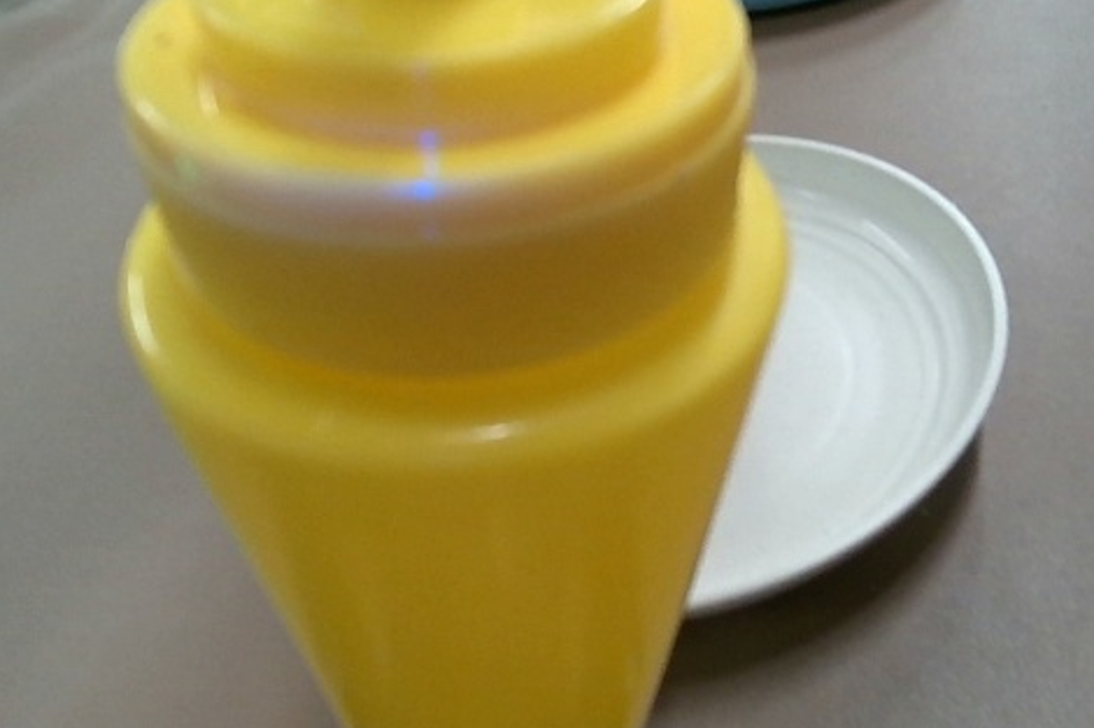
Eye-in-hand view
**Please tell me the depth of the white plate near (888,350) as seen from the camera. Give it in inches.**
10.1

